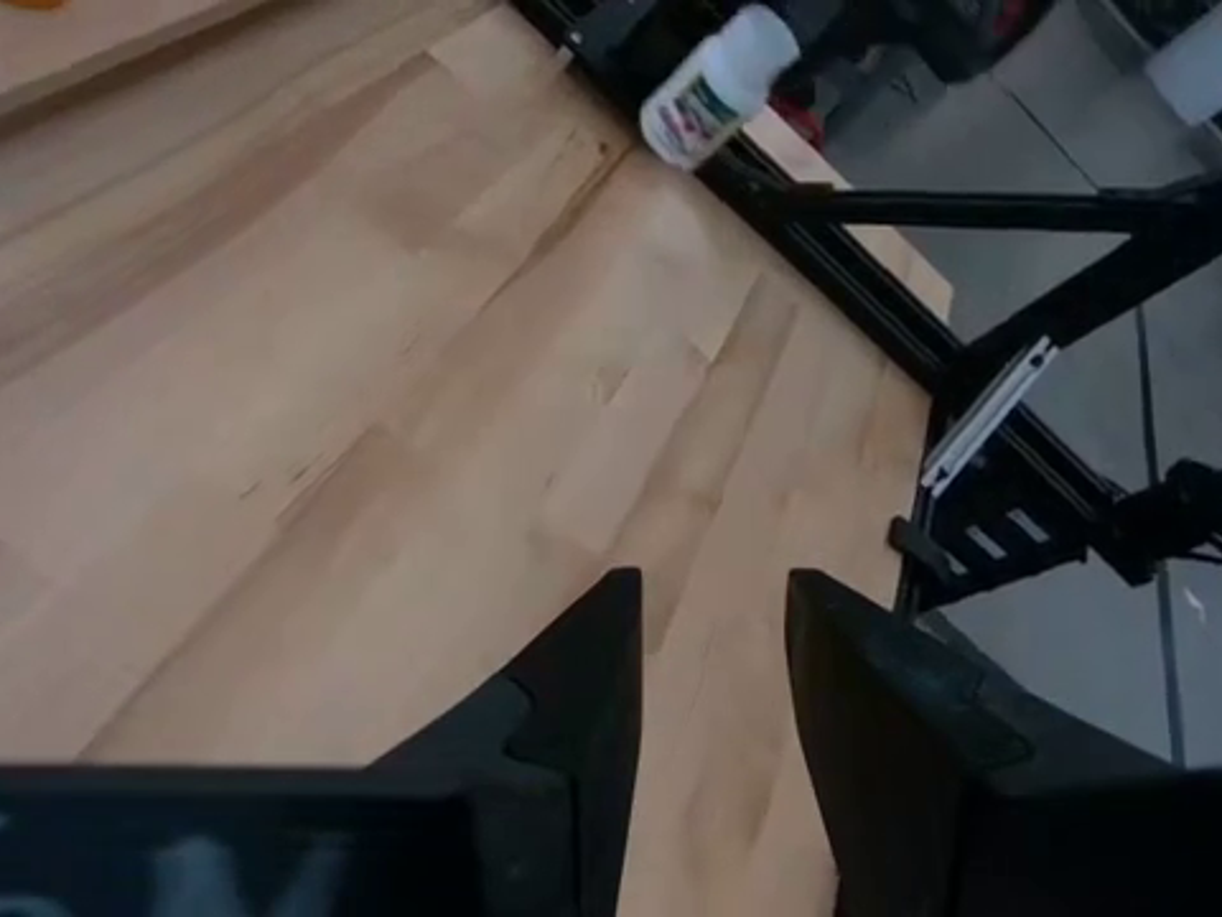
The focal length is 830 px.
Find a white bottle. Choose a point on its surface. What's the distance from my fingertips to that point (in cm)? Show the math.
Where the fingertips would meet: pixel (723, 611), depth: about 11.0 cm
White bottle: pixel (711, 92), depth: about 47.5 cm
Forward = object depth - fingertip depth = 47.5 - 11.0 = 36.5 cm
Right of the fingertips: about 2.7 cm
Down from the fingertips: about -23.5 cm
Total distance = sqrt(forward^2 + right^2 + down^2) = sqrt(36.5^2 + 2.7^2 + (-23.5)^2) = 43.5 cm
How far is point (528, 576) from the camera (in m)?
0.413
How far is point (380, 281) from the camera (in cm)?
44.0
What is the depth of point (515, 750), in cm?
6.1
